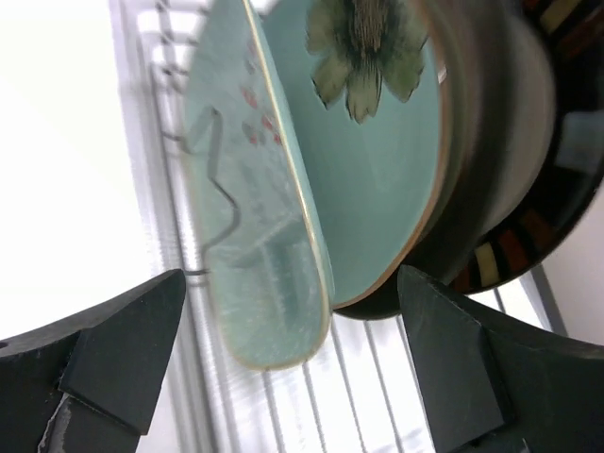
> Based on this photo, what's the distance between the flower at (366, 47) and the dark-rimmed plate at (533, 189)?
11.9 cm
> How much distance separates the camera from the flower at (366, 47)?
20.8 cm
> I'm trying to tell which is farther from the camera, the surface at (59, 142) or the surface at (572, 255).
the surface at (572, 255)
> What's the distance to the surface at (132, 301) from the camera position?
10.6 cm
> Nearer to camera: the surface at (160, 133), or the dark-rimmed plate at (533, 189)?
the dark-rimmed plate at (533, 189)
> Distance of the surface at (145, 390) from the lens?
11.3 cm
